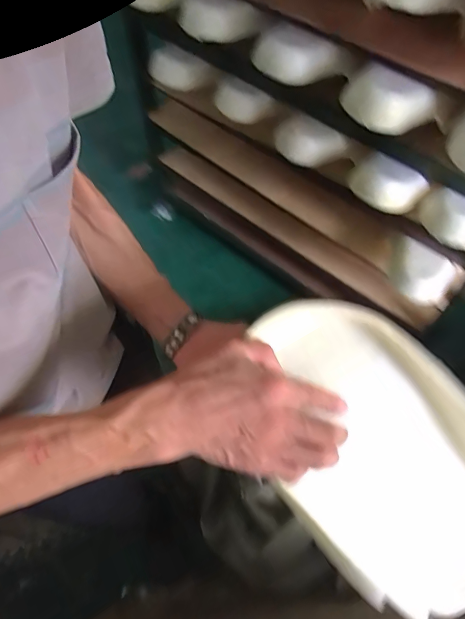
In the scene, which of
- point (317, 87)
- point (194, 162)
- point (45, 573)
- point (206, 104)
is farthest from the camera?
point (194, 162)

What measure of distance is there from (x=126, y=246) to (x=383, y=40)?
73.0cm

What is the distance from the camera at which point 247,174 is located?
122.6 cm

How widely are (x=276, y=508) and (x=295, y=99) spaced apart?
102.3cm

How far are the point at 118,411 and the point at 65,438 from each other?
0.040 metres

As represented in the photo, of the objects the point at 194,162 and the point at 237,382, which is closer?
the point at 237,382

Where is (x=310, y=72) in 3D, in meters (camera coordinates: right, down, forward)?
(0.148, -0.453, 0.767)

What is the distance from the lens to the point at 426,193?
85.0 cm

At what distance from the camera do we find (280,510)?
103.8 centimetres

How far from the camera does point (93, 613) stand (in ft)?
3.539

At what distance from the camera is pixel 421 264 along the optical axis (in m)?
0.935

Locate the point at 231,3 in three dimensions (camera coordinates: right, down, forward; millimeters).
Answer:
(-2, -621, 817)

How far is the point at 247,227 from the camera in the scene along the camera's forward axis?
149.1 cm

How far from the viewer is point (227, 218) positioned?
1.524m

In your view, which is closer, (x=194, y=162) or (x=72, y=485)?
(x=72, y=485)

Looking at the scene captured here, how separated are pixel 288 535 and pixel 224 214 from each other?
107.3 cm

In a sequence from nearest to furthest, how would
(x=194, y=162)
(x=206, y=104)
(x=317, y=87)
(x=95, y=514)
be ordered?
1. (x=95, y=514)
2. (x=317, y=87)
3. (x=206, y=104)
4. (x=194, y=162)

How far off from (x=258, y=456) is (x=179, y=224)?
1536 mm

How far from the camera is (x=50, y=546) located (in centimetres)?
118.2

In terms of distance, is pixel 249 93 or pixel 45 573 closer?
pixel 249 93

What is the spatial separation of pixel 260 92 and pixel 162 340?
758mm

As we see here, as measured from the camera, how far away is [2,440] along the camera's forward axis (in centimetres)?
28.5

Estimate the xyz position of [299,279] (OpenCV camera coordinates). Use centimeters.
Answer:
(24.4, -11.0, 146.5)
